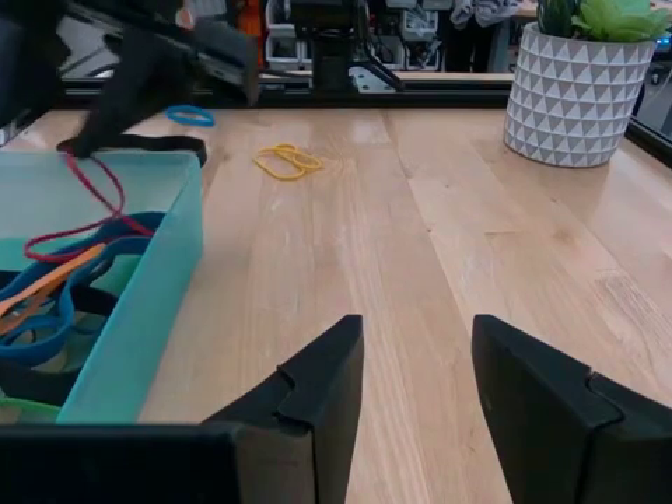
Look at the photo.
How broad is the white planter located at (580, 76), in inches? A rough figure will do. 5 in, roughly.
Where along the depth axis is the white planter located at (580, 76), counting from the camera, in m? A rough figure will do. Around 0.43 m.
